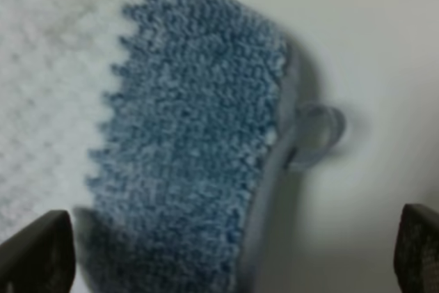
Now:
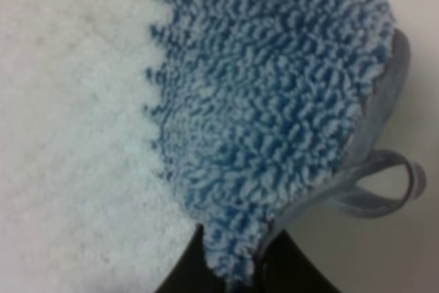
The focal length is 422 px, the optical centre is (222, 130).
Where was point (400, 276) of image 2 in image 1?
out of view
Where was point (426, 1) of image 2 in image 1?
out of view
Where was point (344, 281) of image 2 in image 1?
out of view
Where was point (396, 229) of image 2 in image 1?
out of view
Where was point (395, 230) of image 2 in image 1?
out of view
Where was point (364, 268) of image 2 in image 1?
out of view
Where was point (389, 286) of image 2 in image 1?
out of view
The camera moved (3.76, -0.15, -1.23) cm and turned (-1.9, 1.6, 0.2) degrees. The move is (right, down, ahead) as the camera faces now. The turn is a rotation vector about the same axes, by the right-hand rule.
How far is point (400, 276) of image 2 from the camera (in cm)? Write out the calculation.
Match in image 1: out of view, so can't triangulate
Depth by eye ≈ 19.5 cm
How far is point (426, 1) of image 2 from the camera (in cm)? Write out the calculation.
Match in image 1: out of view, so can't triangulate
Depth by eye ≈ 16.5 cm
